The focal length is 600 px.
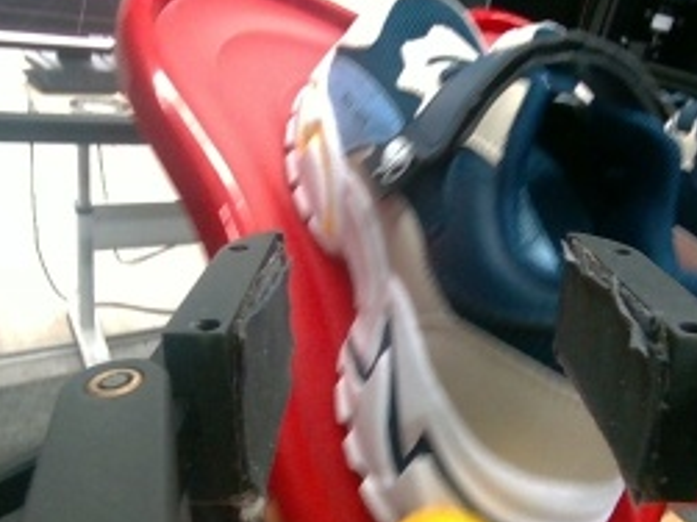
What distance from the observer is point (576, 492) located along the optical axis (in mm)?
143

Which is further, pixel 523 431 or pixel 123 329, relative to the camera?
pixel 123 329

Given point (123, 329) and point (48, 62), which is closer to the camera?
point (48, 62)

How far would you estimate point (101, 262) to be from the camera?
2147 millimetres

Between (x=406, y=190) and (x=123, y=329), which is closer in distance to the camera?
(x=406, y=190)

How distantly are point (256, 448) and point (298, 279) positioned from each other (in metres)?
0.119

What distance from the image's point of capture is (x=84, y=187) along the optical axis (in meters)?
1.578

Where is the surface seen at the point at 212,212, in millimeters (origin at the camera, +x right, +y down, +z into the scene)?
(-44, -16, 203)

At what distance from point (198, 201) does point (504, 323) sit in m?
0.116

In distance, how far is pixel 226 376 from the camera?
0.076m

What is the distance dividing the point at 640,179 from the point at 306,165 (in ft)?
0.362

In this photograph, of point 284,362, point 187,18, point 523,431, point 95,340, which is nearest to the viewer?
point 284,362

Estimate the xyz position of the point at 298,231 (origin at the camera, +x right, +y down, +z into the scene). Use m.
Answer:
(-0.017, -0.010, 0.214)

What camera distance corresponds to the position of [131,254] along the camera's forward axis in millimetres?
2239

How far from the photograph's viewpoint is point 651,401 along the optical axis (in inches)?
2.96

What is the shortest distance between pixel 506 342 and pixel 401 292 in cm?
3.8

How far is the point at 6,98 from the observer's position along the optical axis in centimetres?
137.6

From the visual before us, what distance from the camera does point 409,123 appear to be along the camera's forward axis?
0.586 ft

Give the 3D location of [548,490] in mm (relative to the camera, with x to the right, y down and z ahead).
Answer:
(49, 56, 142)

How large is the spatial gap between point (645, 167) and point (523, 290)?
0.068m

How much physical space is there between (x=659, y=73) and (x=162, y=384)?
1495 mm

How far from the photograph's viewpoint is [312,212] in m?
0.214

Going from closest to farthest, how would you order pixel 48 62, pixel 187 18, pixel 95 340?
pixel 187 18 < pixel 48 62 < pixel 95 340
